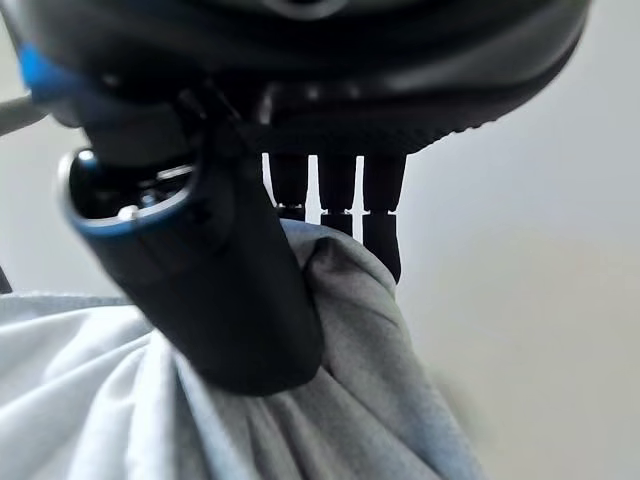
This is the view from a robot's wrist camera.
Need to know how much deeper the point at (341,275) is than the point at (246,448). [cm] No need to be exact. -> 2
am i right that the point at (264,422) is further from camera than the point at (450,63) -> yes
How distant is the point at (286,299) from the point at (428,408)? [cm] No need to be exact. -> 5
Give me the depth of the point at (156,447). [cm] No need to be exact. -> 6
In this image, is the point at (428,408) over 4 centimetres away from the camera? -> yes
